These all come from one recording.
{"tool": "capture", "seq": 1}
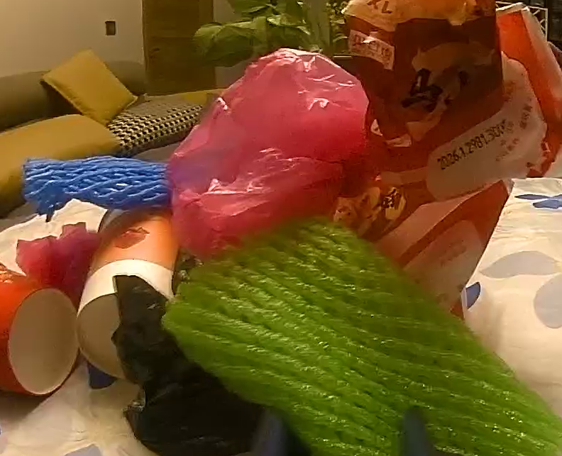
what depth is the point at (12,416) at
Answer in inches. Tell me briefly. About 6.4 inches from the camera.
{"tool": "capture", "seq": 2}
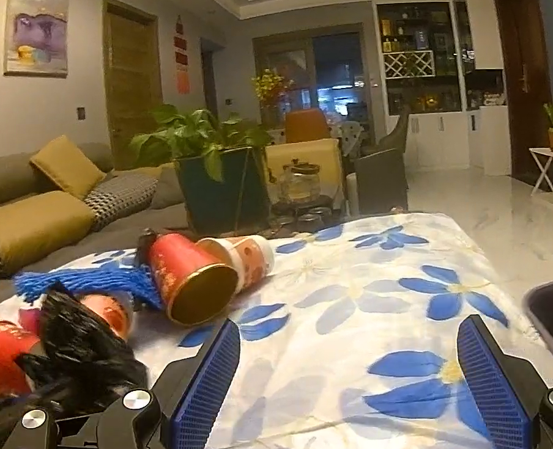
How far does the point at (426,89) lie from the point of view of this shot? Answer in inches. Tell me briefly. Roughly 173.5 inches.
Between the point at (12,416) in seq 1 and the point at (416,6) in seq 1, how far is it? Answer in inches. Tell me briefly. Close to 8.8 inches.
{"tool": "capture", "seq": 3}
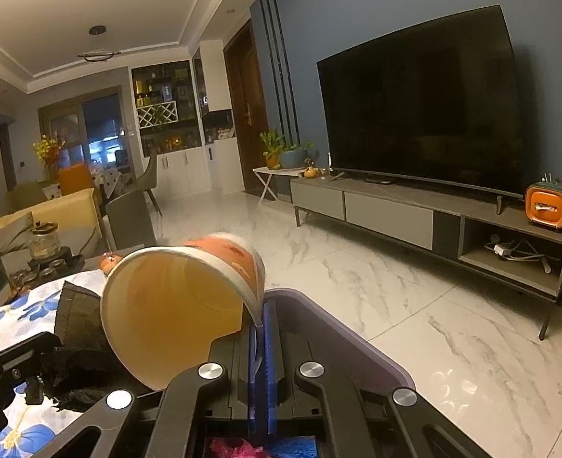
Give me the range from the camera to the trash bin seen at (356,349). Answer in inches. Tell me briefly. Maybe 9.3 inches.
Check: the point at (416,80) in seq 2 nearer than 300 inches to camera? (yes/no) Yes.
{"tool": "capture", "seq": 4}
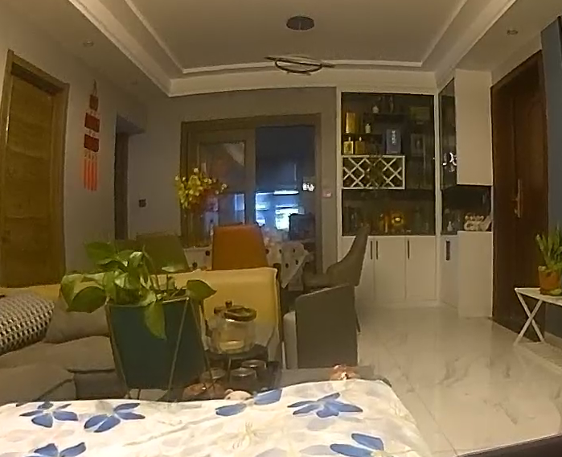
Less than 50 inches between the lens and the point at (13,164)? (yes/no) No.
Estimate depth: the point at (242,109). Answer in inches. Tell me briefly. I'd estimate 212.2 inches.
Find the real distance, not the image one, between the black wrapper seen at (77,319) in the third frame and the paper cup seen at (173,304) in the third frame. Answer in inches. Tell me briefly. About 2.7 inches apart.
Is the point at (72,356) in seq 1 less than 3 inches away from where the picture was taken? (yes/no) No.
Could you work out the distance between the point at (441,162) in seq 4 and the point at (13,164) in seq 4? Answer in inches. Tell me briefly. 156.6 inches
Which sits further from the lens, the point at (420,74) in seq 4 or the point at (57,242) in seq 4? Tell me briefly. The more distant is the point at (420,74) in seq 4.
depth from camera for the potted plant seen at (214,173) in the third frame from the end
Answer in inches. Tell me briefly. Roughly 23.9 inches.
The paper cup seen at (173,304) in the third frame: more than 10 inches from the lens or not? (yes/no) No.
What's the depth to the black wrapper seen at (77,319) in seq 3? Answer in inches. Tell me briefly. Approximately 5.4 inches.
